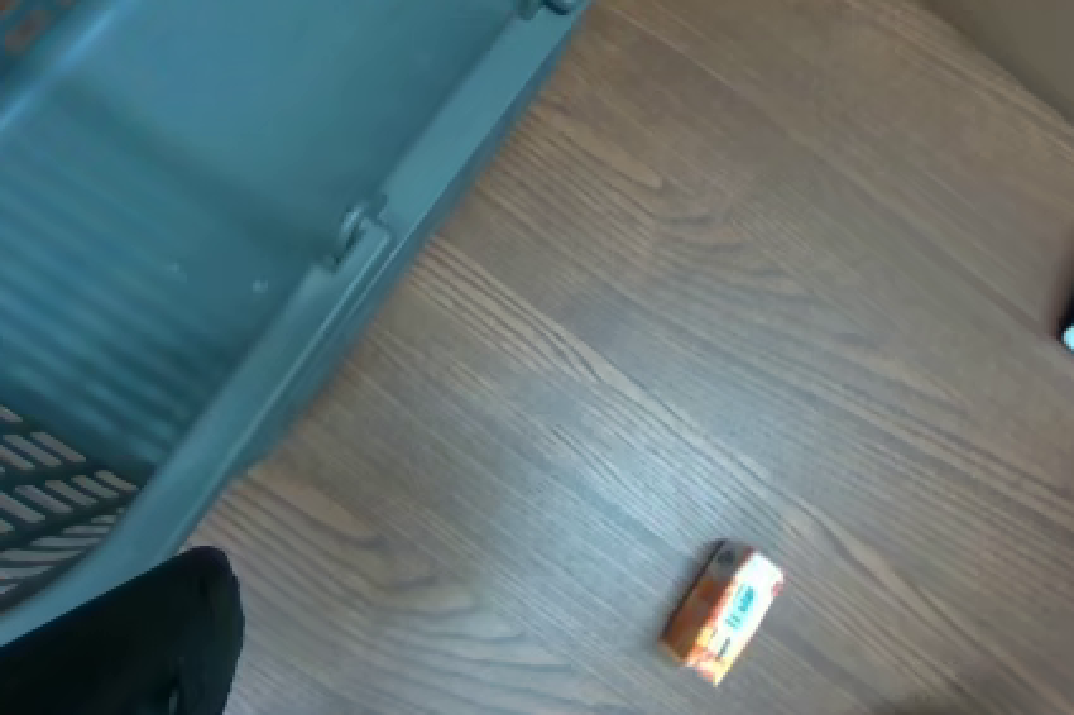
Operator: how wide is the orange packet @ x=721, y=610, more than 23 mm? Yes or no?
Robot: yes
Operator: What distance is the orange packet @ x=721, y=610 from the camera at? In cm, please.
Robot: Its depth is about 46.4 cm.
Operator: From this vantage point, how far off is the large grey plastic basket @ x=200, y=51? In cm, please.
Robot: Approximately 48.9 cm.
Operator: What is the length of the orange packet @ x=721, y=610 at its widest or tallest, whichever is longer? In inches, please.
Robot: It's 2.9 in long.
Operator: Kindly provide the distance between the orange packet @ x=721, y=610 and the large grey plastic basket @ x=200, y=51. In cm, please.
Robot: Best guess: 45.0 cm.
